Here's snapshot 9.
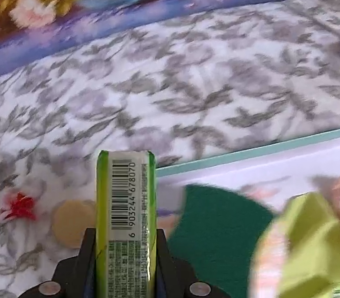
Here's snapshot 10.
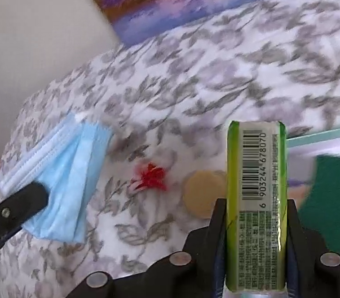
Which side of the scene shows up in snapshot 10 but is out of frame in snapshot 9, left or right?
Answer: Left
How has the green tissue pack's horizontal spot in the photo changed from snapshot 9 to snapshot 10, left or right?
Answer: Right
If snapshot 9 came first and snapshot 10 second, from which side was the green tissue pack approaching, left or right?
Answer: Left
